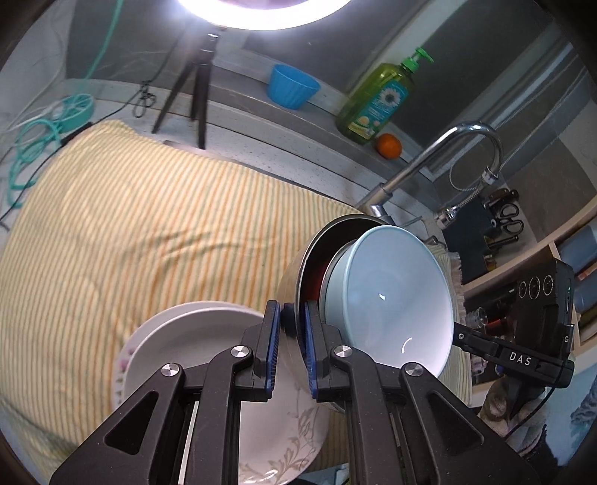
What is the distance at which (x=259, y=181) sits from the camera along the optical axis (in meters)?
0.348

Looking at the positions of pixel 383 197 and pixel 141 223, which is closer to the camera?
pixel 141 223

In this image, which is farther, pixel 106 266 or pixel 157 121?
pixel 157 121

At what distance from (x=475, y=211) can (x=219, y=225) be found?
0.699 m

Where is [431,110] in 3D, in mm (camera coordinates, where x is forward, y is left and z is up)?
(512, -416, 416)

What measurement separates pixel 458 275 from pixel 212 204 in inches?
23.84

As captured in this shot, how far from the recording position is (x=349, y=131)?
1.500ft

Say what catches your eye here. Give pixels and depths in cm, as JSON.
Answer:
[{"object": "green soap bottle", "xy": [377, 101], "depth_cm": 38.1}, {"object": "chrome faucet", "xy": [429, 157], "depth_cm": 31.4}, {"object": "blue cup", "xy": [293, 90], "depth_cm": 36.8}, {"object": "striped cloth", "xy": [149, 231], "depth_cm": 22.2}, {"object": "cream bowl", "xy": [205, 339], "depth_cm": 18.3}, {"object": "light blue bowl", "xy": [392, 299], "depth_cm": 14.7}]

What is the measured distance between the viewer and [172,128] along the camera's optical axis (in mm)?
355

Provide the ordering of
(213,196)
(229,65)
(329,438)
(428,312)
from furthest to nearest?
(229,65), (213,196), (329,438), (428,312)

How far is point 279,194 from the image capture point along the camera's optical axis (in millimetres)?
354

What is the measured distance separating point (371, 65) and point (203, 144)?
43.8 cm

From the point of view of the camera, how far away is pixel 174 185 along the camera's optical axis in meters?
0.268

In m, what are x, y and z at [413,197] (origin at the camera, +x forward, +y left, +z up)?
(0.593, -0.345, 0.146)

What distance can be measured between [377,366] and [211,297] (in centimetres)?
20.0

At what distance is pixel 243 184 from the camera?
1.076ft

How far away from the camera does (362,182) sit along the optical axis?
0.553 meters

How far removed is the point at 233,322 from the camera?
18.6 centimetres
